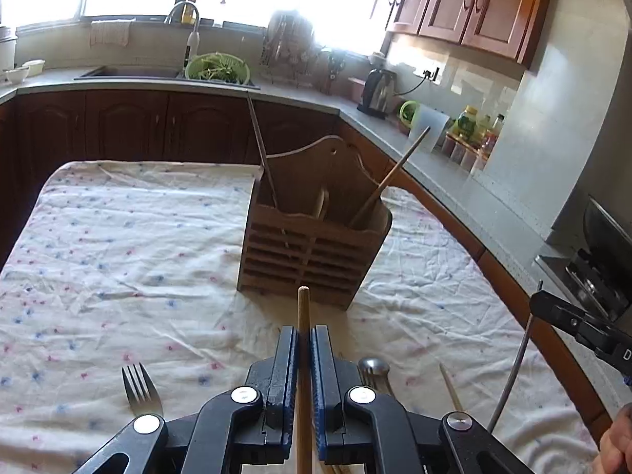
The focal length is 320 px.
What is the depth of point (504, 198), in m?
0.873
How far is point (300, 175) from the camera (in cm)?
35.3
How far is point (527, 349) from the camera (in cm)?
40.9
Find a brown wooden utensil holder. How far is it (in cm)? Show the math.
Position in the image: (288, 252)
Edges: (250, 206), (388, 231)
Apparent size = √((388 − 250)² + (231 − 206)²) = 140 px
Real size ≈ 14.5 cm
Depth = focal length × real size ÷ apparent size = 320 × 14.5 ÷ 140 = 33.1 cm
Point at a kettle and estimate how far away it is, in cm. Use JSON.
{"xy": [379, 85], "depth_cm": 129.0}
